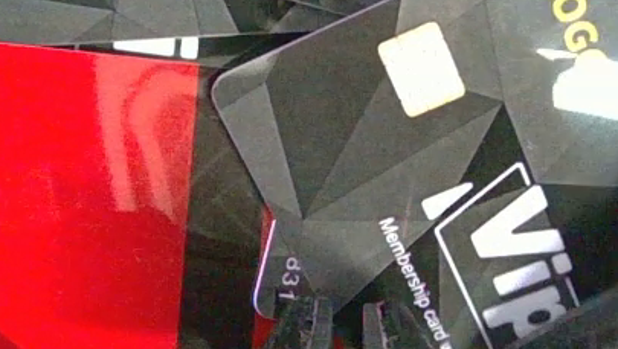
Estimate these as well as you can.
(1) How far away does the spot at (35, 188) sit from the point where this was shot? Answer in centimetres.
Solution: about 8.2 centimetres
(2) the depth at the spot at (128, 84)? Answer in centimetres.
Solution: about 8.5 centimetres
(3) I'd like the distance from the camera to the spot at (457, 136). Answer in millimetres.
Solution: about 89 millimetres
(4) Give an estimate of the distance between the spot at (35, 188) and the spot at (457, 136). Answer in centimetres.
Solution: about 5.4 centimetres
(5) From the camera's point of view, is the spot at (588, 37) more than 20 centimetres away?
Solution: no
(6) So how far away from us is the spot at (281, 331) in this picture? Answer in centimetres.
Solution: about 8.3 centimetres
